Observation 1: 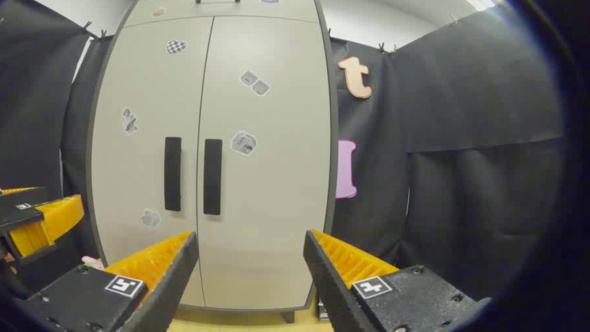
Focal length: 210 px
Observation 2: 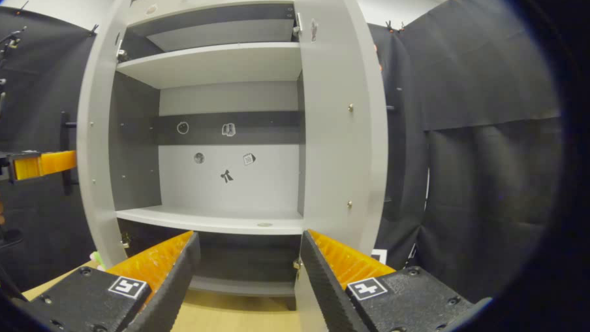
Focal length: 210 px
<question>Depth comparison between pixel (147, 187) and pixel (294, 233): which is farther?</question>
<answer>Pixel (147, 187) is the farther one.</answer>
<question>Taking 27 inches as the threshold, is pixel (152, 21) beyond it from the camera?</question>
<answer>Nope.</answer>
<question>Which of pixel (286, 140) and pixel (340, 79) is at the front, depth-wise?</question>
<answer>The closer one is pixel (340, 79).</answer>
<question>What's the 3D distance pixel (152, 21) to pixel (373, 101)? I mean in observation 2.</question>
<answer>They're about 23.8 inches apart.</answer>
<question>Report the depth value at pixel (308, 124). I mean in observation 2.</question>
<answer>It's 15.5 inches away.</answer>
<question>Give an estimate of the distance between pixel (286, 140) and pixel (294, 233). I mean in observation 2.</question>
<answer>About 14.9 inches, straight-line.</answer>
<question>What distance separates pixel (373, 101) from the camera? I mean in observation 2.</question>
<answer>The depth is 5.7 inches.</answer>
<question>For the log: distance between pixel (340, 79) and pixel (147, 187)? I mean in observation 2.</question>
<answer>I get 27.4 inches.</answer>
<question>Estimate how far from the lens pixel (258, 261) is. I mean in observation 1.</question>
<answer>I'd say 15.4 inches.</answer>
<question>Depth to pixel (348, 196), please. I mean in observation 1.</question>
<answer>Around 40.6 inches.</answer>
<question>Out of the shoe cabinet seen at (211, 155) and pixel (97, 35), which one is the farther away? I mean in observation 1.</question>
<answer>Probably pixel (97, 35).</answer>
